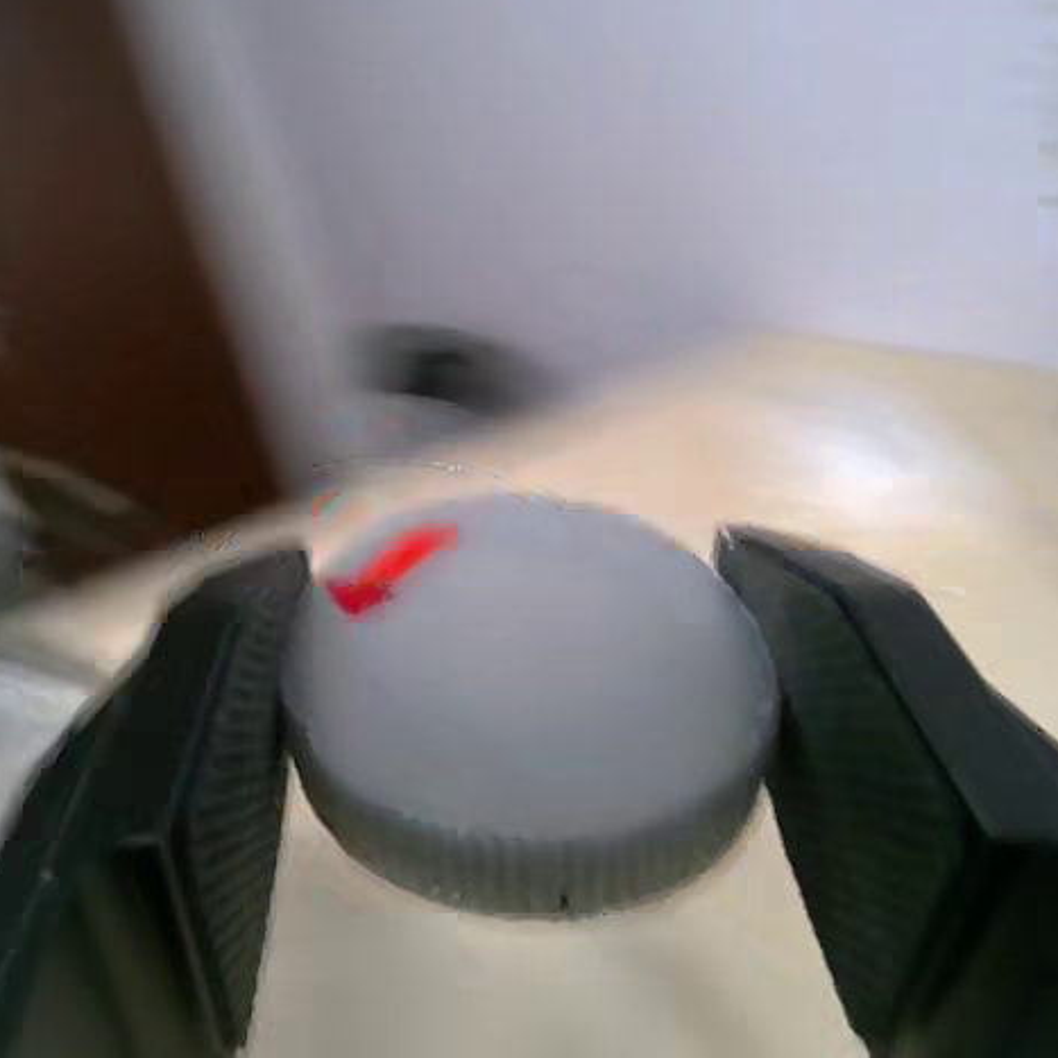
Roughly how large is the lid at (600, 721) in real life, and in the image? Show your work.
Physical size ≈ 4.5 cm
Edges: (287, 661), (770, 754)
Size in pixels = sqrt((770 - 287)^2 + (754 - 661)^2) = 492 px
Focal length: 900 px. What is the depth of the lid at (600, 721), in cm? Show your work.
Depth = focal length * physical size / size in pixels = 900 * 4.5 / 492 = 8.2 cm
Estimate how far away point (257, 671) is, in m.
0.079
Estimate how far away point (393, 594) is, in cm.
9.4
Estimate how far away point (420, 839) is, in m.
0.072
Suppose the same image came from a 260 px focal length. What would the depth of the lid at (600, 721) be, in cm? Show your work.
Depth = focal length * physical size / size in pixels = 260 * 4.5 / 492 = 2.4 cm
